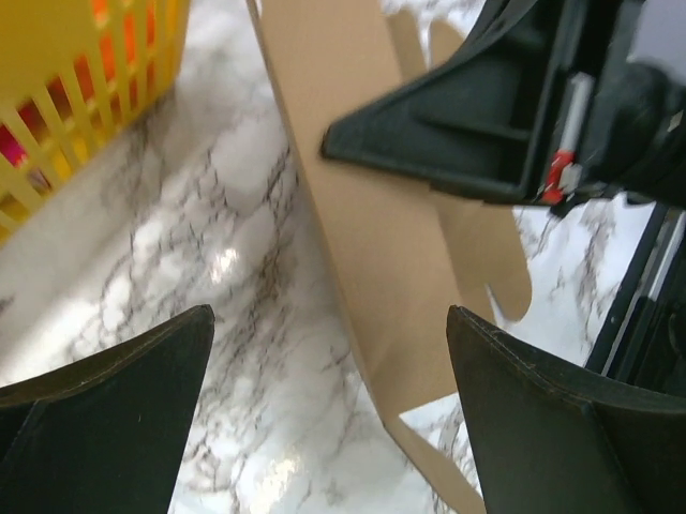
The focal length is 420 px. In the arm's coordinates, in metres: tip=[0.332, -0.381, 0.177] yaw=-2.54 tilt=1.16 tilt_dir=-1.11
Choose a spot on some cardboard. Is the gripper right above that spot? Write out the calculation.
Cardboard: pixel (403, 243)
Where the gripper would land: (269, 342)
Error right in the picture: about 0.034 m
Error up in the picture: about 0.032 m
Picture right, in the arm's axes = (cos(yaw), sin(yaw)) = (cos(-2.54), sin(-2.54)) = (-0.824, -0.566)
Picture up, in the arm's axes = (-sin(yaw), cos(yaw)) = (0.566, -0.824)
Move = error right * picture right + error up * picture up = 0.034 * (-0.824, -0.566) + 0.032 * (0.566, -0.824) = (-0.010, -0.046) m
Target = tip + move = (0.332, -0.381) + (-0.010, -0.046) = (0.322, -0.427) m
Length of the move = sqrt((-0.010)^2 + (-0.046)^2) = 0.047 m
Lined up (within 0.02 m)? 0.047 >= 0.02, so no
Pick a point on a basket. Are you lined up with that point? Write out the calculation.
Basket: pixel (84, 63)
Where the gripper would land: (269, 342)
Error right in the picture: about -0.101 m
Error up in the picture: about 0.112 m
Picture right, in the arm's axes = (cos(yaw), sin(yaw)) = (cos(-2.54), sin(-2.54)) = (-0.824, -0.566)
Picture up, in the arm's axes = (-sin(yaw), cos(yaw)) = (0.566, -0.824)
Move = error right * picture right + error up * picture up = -0.101 * (-0.824, -0.566) + 0.112 * (0.566, -0.824) = (0.147, -0.035) m
Target = tip + move = (0.332, -0.381) + (0.147, -0.035) = (0.479, -0.416) m
Length of the move = sqrt(0.147^2 + (-0.035)^2) = 0.151 m
Lined up (within 0.02 m)? 0.151 >= 0.02, so no
